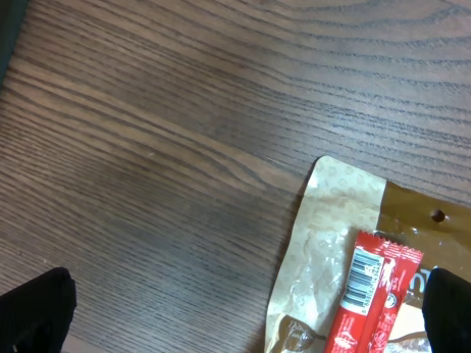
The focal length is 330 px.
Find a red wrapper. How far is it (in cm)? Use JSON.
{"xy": [384, 262], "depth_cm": 17.1}
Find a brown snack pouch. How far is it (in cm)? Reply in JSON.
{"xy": [353, 203], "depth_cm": 19.2}
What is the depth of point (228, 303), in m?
0.21
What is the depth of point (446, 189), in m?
0.20
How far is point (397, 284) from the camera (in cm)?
17.2
